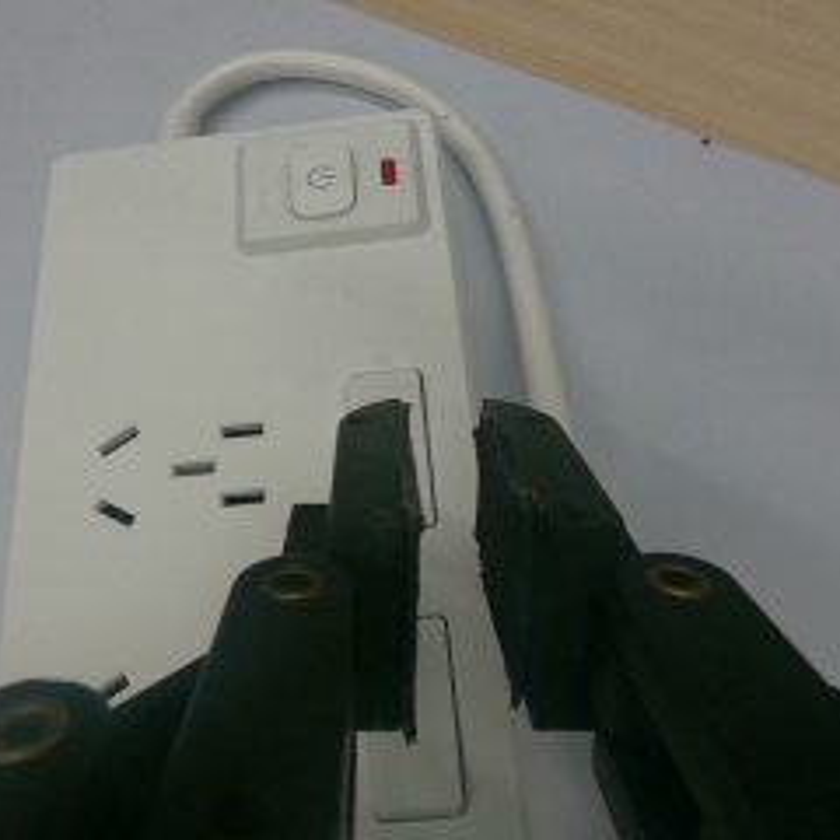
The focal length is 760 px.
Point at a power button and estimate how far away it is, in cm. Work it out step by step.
Location: (323, 187)
Endpoints: (292, 182), (355, 182)
Size in the image = 355 - 292 = 63 px
Real size ≈ 1.3 cm
Distance from the camera = focal length · real size / size in the image = 760 · 1.3 / 63 = 15.7 cm
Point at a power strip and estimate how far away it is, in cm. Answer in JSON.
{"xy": [246, 281], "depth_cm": 15.0}
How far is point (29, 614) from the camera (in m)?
0.13
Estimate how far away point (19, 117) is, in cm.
20.6
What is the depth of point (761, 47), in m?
0.22
